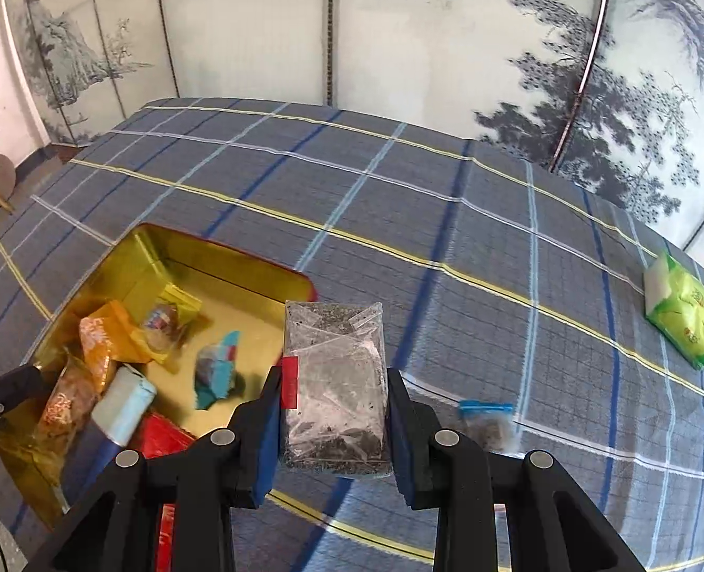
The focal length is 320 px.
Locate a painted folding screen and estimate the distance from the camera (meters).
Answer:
(332, 15), 0.477 meters

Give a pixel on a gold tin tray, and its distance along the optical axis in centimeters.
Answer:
(205, 262), 24.3 centimeters

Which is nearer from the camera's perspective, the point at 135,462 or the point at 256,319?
the point at 135,462

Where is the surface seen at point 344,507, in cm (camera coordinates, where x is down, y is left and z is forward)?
(13.3, 0.3, 16.2)

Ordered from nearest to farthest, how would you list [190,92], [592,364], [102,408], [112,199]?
[102,408]
[592,364]
[112,199]
[190,92]

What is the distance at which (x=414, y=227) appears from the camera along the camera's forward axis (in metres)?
0.31

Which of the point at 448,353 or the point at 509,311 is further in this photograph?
the point at 509,311

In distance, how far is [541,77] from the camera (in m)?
0.41

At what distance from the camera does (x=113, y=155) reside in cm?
40.5

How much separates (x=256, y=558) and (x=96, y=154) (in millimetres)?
643

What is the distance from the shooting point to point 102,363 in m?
0.17

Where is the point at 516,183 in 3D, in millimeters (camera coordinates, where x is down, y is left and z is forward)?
(-139, -224, 383)

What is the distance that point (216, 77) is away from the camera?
66.5 cm

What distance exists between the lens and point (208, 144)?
15.92 inches

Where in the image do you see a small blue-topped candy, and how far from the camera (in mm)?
(487, 422), 197 mm

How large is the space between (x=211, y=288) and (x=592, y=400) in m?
0.34

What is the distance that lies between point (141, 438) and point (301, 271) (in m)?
0.18

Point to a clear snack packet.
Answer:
(334, 383)

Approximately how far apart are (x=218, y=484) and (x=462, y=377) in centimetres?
19.6

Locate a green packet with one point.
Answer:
(684, 312)

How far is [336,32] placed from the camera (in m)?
0.51

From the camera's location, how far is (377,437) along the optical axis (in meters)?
0.09
